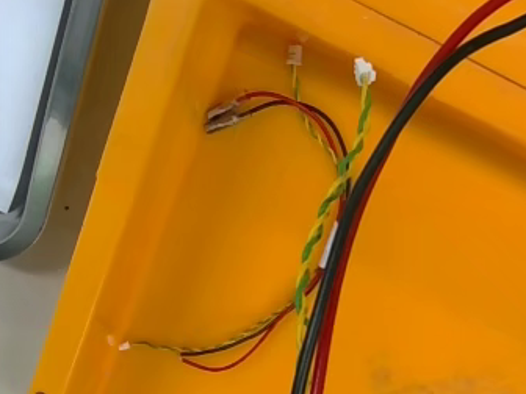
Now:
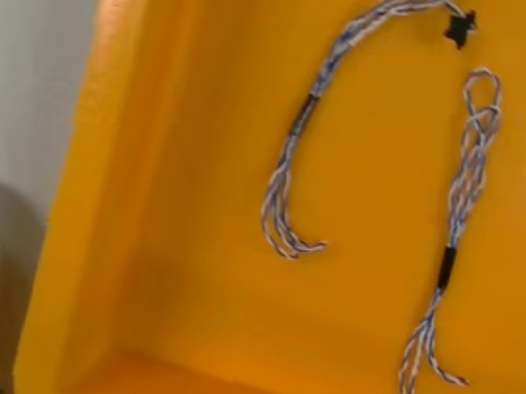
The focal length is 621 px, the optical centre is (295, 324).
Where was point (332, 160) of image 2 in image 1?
out of view
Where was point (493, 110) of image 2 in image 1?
out of view
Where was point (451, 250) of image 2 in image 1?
out of view
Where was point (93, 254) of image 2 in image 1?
out of view
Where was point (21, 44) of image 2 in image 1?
out of view
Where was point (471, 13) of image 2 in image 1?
out of view
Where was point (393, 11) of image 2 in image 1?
out of view
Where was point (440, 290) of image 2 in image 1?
out of view
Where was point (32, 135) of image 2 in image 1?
out of view
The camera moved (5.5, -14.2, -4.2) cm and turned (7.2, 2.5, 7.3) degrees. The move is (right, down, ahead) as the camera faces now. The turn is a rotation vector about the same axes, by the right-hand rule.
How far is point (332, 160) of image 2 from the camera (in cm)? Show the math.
Same point in image 1: out of view, so can't triangulate
Depth by eye ≈ 28.4 cm
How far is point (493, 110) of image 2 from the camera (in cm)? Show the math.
Same point in image 1: out of view, so can't triangulate
Depth by eye ≈ 27.5 cm
